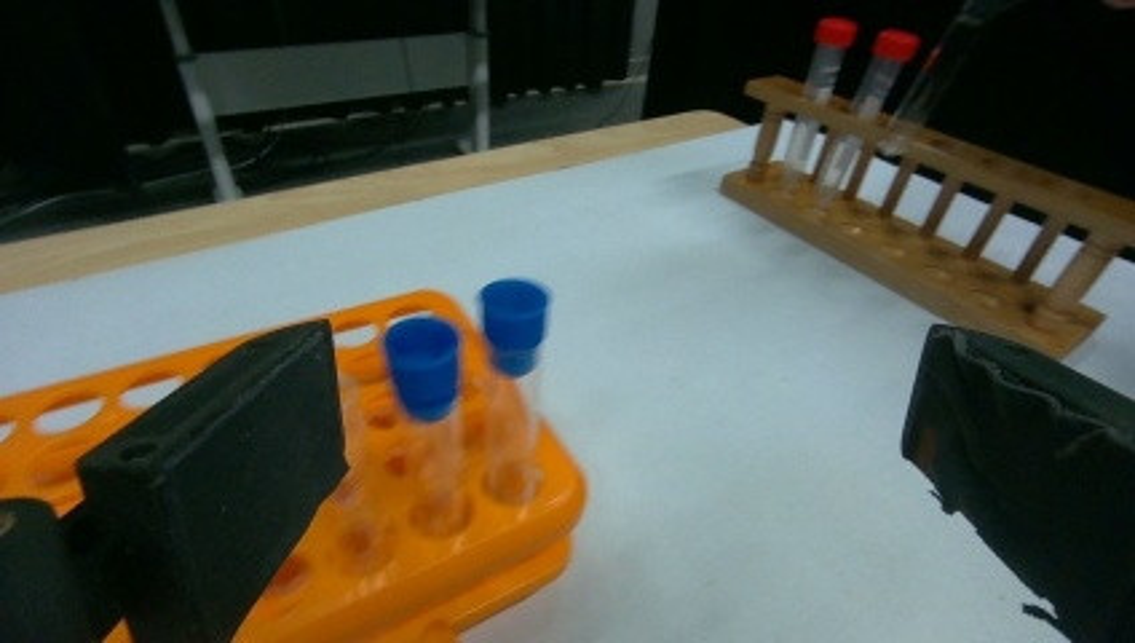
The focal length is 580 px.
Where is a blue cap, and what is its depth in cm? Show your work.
Pixel: (424, 341)
Opposite edges: (421, 317), (421, 419)
Size in pixels = 419 − 317 = 102 px
Real size ≈ 2.2 cm
Depth = focal length × real size / size in pixels = 580 × 2.2 / 102 = 12.5 cm
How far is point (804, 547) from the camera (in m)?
0.219
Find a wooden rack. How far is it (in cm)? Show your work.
Pixel: (978, 293)
Opposite edges: (752, 159), (1096, 280)
Size in pixels = √((1096 − 752)² + (280 − 159)²) = 365 px
Real size ≈ 21.4 cm
Depth = focal length × real size / size in pixels = 580 × 21.4 / 365 = 34.0 cm
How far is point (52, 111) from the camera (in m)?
1.291
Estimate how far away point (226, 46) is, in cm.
158.2
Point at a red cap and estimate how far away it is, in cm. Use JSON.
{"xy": [836, 30], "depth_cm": 34.5}
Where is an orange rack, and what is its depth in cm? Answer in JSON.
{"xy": [376, 582], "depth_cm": 14.9}
